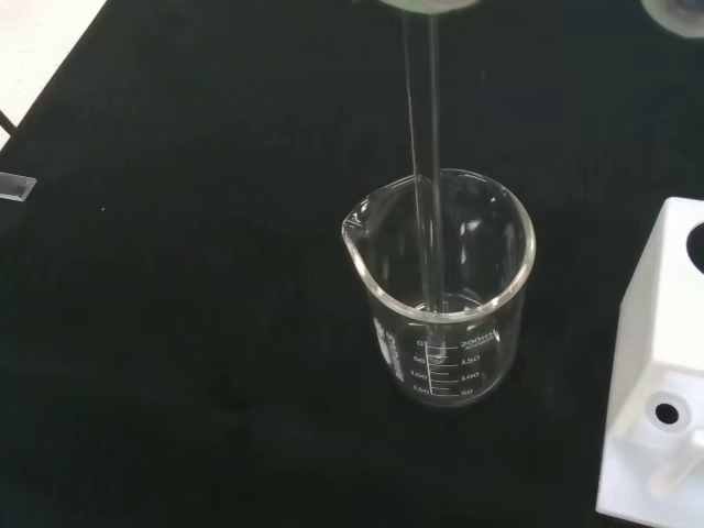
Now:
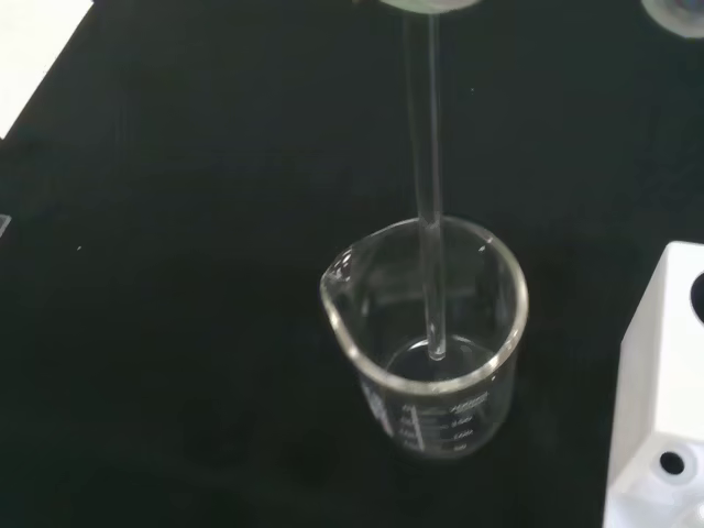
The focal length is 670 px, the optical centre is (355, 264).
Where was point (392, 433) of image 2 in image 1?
[402, 378]
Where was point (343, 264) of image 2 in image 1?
[361, 211]
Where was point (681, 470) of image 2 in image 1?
[675, 420]
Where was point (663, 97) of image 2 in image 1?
[665, 81]
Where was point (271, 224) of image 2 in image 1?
[287, 191]
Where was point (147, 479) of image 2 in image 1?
[167, 421]
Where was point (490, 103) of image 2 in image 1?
[499, 84]
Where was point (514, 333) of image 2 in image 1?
[523, 271]
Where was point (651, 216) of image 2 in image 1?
[651, 189]
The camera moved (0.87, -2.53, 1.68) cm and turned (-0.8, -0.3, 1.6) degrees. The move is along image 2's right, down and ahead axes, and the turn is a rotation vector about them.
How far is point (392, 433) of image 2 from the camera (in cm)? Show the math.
In image 1: (402, 378)
Lens distortion: small
With the camera's turn undone = (402, 378) rotated by (0.8, 0.3, -1.6) degrees = (408, 367)
Parallax in y = 367 − 433 = -66 px
Pixels from centre = 367 − 264 = 103 px
Depth = (focal length × move down − pixels from centre × move ahead) ÷ parallax = (670 × (-2.53) − 103 × 1.68) ÷ (-66) = (-1695.1 − 173.04) ÷ (-66) = -1868.14 ÷ (-66) = 28.3 cm
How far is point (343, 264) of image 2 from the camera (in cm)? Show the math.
In image 1: (361, 211)
Lens distortion: small
With the camera's turn undone = (361, 211) rotated by (0.8, 0.3, -1.6) degrees = (363, 201)
Parallax in y = 201 − 264 = -63 px
Pixels from centre = 201 − 264 = -63 px
Depth = (focal length × move down − pixels from centre × move ahead) ÷ parallax = (670 × (-2.53) − (-63) × 1.68) ÷ (-63) = (-1695.1 − (-105.84)) ÷ (-63) = -1589.26 ÷ (-63) = 25.2 cm
